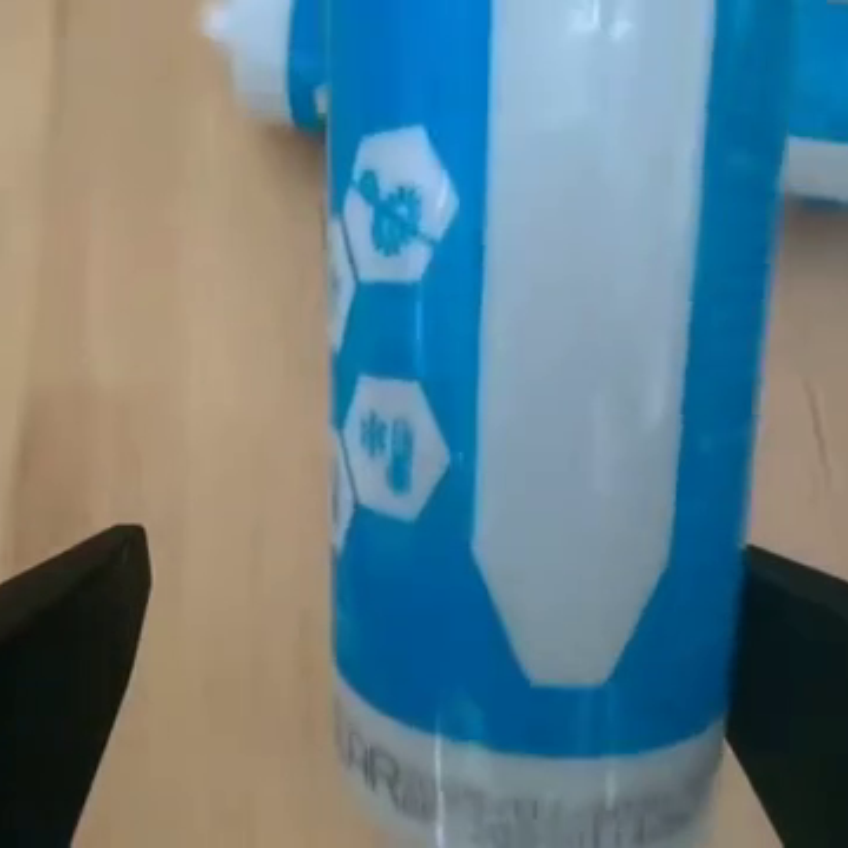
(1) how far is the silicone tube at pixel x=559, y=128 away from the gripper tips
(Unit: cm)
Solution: 6.6 cm
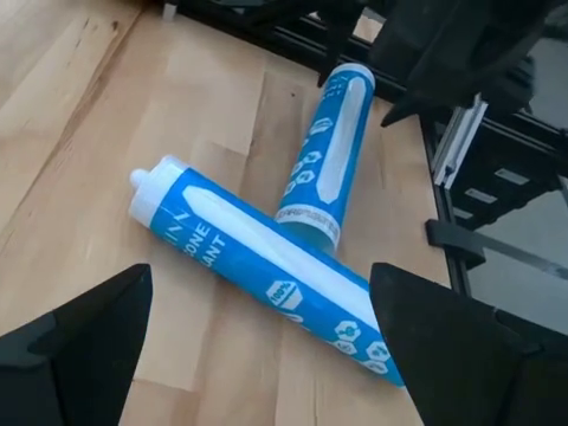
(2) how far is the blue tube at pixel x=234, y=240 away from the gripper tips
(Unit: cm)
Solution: 11.6 cm
